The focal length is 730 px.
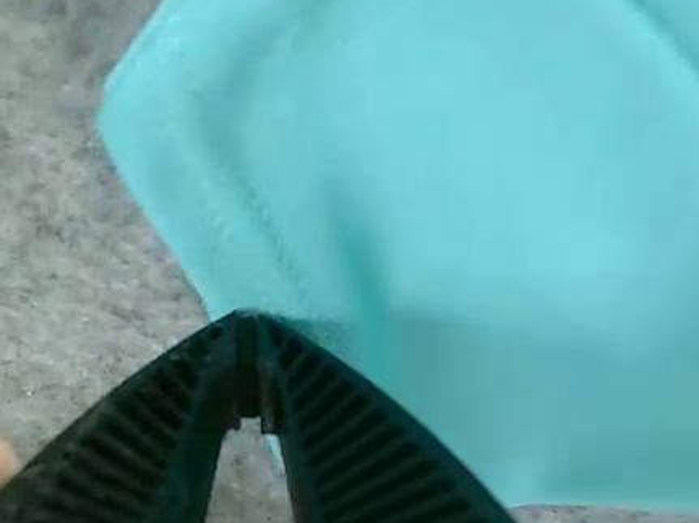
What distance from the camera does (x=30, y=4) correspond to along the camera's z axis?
106 millimetres

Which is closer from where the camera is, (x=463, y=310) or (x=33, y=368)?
(x=463, y=310)

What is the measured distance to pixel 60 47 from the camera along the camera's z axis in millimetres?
110

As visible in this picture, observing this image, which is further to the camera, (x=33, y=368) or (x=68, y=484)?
(x=33, y=368)

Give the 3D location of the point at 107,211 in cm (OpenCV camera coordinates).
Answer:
(-4.2, -0.9, 12.6)

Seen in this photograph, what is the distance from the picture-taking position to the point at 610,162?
107mm

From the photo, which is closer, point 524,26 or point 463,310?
point 524,26

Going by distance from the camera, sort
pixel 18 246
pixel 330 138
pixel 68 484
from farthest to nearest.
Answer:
pixel 18 246 → pixel 330 138 → pixel 68 484

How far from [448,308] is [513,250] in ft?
0.048

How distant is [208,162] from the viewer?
114 millimetres

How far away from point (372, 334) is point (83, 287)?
0.056 meters

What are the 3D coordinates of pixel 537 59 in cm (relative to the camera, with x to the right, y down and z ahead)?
(2.5, -2.7, 10.1)

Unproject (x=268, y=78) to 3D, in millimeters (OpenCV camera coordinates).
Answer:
(-12, -27, 106)

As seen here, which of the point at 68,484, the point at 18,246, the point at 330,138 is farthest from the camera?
the point at 18,246

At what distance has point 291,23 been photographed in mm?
102

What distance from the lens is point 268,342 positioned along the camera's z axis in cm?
12.1

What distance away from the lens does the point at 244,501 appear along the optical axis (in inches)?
6.53

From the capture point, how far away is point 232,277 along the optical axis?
12.5 centimetres

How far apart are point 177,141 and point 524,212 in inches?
2.12

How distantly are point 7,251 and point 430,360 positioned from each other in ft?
0.264

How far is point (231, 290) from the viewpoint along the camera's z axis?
127mm

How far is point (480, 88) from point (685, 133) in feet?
0.091

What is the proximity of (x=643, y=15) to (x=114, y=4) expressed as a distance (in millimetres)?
72
